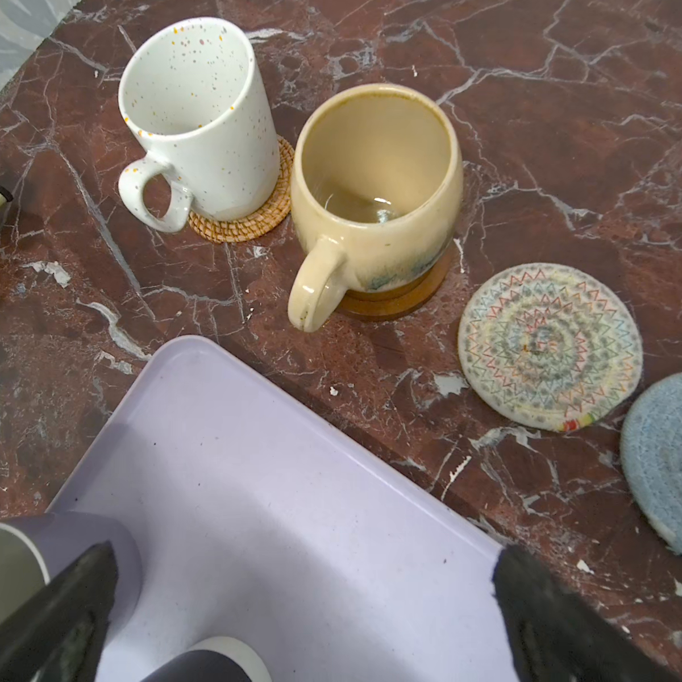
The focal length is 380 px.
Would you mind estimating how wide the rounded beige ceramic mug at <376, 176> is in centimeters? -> 9.0
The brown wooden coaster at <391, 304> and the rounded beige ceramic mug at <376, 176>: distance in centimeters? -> 8.3
